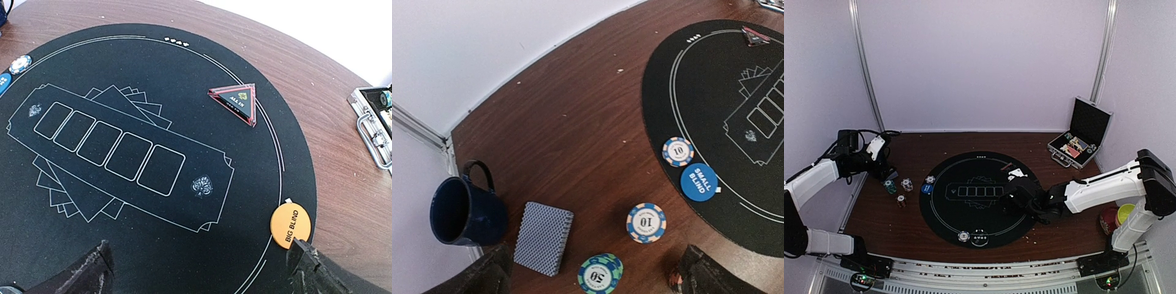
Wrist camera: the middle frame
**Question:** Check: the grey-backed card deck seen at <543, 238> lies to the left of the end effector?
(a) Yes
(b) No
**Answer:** a

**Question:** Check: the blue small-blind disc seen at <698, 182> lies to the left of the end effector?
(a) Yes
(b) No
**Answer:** b

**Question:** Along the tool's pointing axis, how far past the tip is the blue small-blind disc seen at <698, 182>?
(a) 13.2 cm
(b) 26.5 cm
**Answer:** a

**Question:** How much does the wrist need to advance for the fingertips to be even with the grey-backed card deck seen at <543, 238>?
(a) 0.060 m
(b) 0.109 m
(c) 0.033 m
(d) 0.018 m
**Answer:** b

